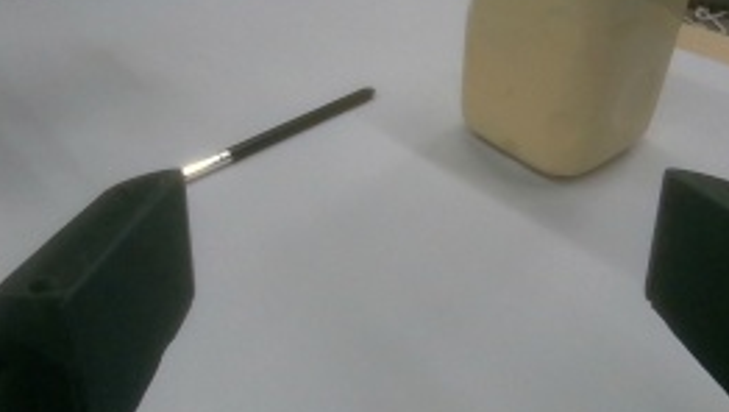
### From the camera, how far is the cup near [574, 34]?
Its depth is about 24.8 centimetres.

### Please report the distance between the lens and the brush near [282, 132].
Depth: 33.6 centimetres.

### Does the camera see pixel [680, 315] from a shorter distance than pixel [577, 391]? True or false?
true

### Depth reading at pixel [132, 368]?
The depth is 8.0 centimetres.

### Estimate depth: pixel [121, 154].
Its depth is about 33.0 centimetres.

### In terms of distance to the camera, which is greater: pixel [546, 199] or pixel [51, 73]?
I think pixel [51, 73].

